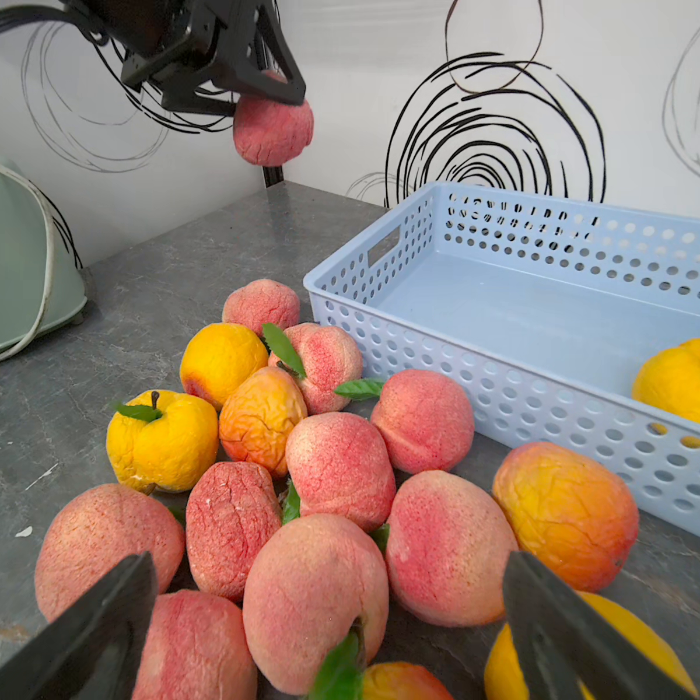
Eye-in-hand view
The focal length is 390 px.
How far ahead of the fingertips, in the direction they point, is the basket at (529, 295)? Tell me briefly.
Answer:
Close to 332 mm.
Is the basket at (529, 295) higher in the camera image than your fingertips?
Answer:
Yes.
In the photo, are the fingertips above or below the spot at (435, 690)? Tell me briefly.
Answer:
In the photo, the fingertips are above the spot at (435, 690).
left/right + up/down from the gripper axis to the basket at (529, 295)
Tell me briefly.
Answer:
Go 209 mm right and 51 mm down.
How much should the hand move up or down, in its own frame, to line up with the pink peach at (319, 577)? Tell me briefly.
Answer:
It's 65 mm down in the gripper's frame.
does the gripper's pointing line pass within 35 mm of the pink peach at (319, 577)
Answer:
no
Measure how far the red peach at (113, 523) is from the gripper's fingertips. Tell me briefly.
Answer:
About 159 mm.
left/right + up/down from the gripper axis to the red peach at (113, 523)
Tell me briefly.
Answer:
It's 112 mm left and 78 mm down.
